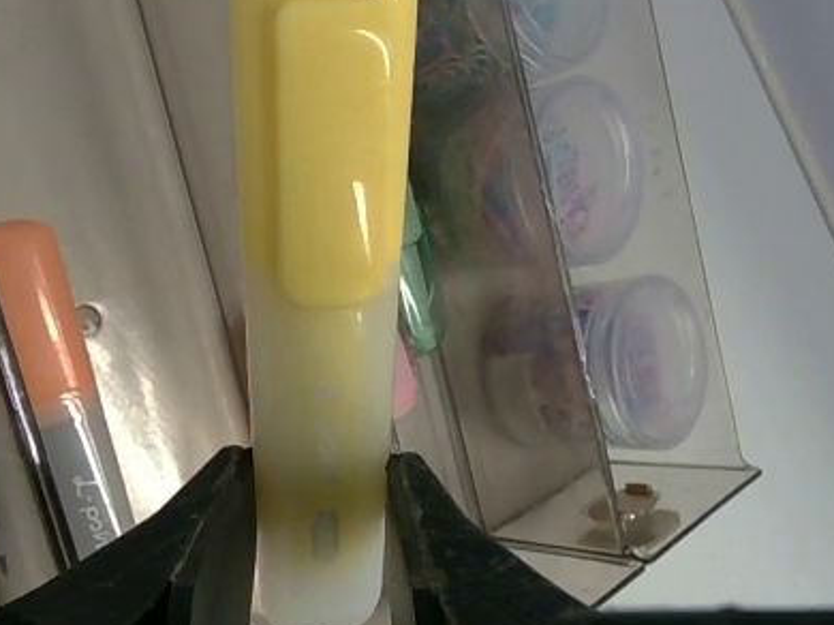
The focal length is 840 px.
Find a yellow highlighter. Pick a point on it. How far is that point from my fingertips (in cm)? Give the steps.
Where the fingertips would meet: at (321, 467), depth ~ 14.9 cm
Yellow highlighter: at (321, 11), depth ~ 10.2 cm
Forward = object depth - fingertip depth = 10.2 - 14.9 = -4.7 cm
Right of the fingertips ~ 0.2 cm
Down from the fingertips ~ -6.1 cm
Total distance = sqrt(forward**2 + right**2 + down**2) = sqrt((-4.7)**2 + 0.2**2 + (-6.1)**2) = 7.7 cm
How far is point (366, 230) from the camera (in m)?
0.117
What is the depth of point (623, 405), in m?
0.273
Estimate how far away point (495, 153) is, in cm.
24.9
